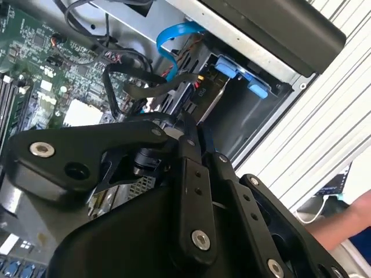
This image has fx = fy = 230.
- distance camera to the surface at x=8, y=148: 6.6 centimetres
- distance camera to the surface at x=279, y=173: 42.7 centimetres
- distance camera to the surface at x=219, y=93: 19.2 centimetres
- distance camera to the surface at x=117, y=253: 6.0 centimetres
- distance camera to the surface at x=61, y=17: 28.5 centimetres
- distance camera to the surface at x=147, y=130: 11.2 centimetres
